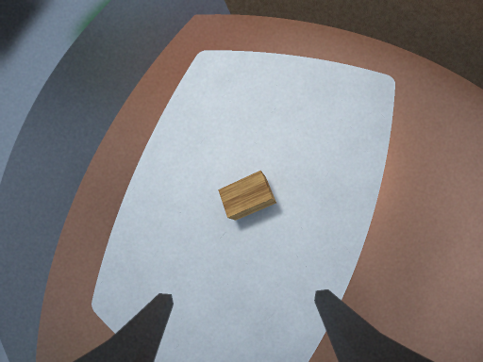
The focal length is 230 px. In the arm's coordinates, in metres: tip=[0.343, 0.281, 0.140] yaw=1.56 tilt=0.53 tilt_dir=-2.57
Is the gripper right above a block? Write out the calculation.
Block: at (246, 196)
Going straight down, the gripper lands at: (291, 263)
Gap right in the image ~ -0.048 m
Gap up in the image ~ 0.085 m
Image right, in the arm's axes = (cos(yaw), sin(yaw)) = (cos(1.56), sin(1.56)) = (0.011, 1.000)
Image up, in the arm's axes = (-sin(yaw), cos(yaw)) = (-1.000, 0.011)
Move = gap right * image right + gap up * image up = -0.048 * (0.011, 1.000) + 0.085 * (-1.000, 0.011) = (-0.086, -0.047) m
Goal = tip + move = (0.343, 0.281) + (-0.086, -0.047) = (0.257, 0.234) m
Distance to move = sqrt((-0.086)**2 + (-0.047)**2) = 0.098 m
Lined up (within 0.02 m)? 0.098 >= 0.02, so no
